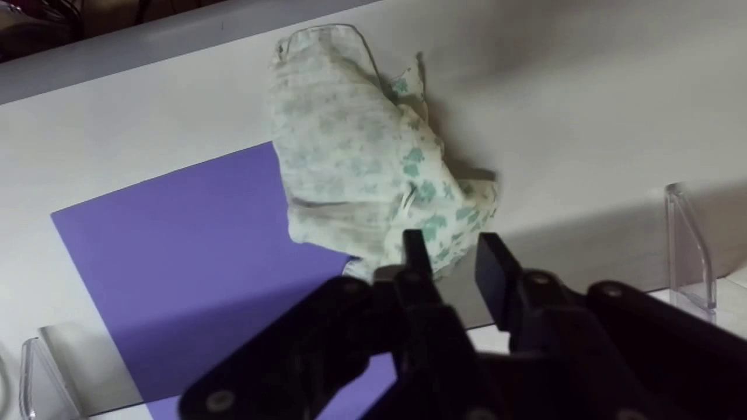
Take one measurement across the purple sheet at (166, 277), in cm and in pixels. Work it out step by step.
Real size ≈ 20.3 cm
Endpoints: (99, 312), (286, 217)
Size in pixels = sqrt((286 - 99)^2 + (312 - 217)^2) = 210 px
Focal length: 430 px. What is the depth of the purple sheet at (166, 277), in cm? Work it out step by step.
Distance = focal length * real size / size in pixels = 430 * 20.3 / 210 = 41.6 cm
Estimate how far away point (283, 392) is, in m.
0.084
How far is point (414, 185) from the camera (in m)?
0.367
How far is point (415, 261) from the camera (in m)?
0.143
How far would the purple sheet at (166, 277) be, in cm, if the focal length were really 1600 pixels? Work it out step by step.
Distance = focal length * real size / size in pixels = 1600 * 20.3 / 210 = 154.7 cm
